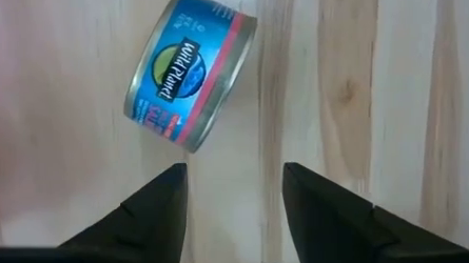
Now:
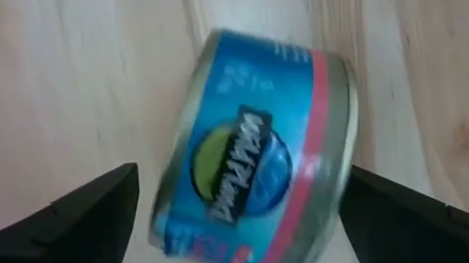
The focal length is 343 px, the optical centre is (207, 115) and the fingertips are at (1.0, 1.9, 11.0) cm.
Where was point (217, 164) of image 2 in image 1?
[166, 66]
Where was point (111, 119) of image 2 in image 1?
[108, 43]
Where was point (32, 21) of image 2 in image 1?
out of view
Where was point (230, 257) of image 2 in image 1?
[167, 122]
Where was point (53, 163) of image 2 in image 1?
[62, 65]
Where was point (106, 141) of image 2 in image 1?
[103, 58]
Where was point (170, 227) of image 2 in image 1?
[137, 99]
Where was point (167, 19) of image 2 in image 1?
out of view
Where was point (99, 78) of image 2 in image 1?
[102, 11]
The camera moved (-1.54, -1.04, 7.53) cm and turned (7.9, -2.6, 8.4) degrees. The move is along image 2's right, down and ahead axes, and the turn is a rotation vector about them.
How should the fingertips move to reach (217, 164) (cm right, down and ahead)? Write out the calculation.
In image 1: (166, 66)
Lens distortion: small
Without the rotation = (166, 66) rotated by (-7.9, 2.6, -8.4) degrees = (179, 119)
Parallax in y = 119 - 164 = -45 px
Pixels from centre = 119 - 115 = 4 px
Depth = (focal length · move down - pixels from centre · move ahead) / parallax = (343 · (-1.04) - 4 · 7.53) / (-45) = (-356.72 - 30.12) / (-45) = -386.84 / (-45) = 8.6 cm
Right of the camera = (x - centre x) · depth / focal length = (217 - 207) · 8.6 / 343 = 0.3 cm
Down from the camera = (y - centre y) · depth / focal length = (164 - 115) · 8.6 / 343 = 1.2 cm
Offset = (right, down, depth) - fingertips = (0.3, 1.2, 8.6) - (1.0, 1.9, 11.0) = (-0.7, -0.7, -2.4) cm
Between the fingers? maybe
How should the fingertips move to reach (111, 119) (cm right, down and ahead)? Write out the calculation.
In image 1: (108, 43)
Lens distortion: small, but the shift is too small to rely on once the turn is undone
Depth by eye ≈ 16.3 cm
Right of the camera = (x - centre x) · depth / focal length = (111 - 207) · 16.3 / 343 = -4.6 cm
Down from the camera = (y - centre y) · depth / focal length = (119 - 115) · 16.3 / 343 = 0.2 cm
Offset = (right, down, depth) - fingertips = (-4.6, 0.2, 16.3) - (1.0, 1.9, 11.0) = (-5.6, -1.7, 5.3) cm
Between the fingers? no
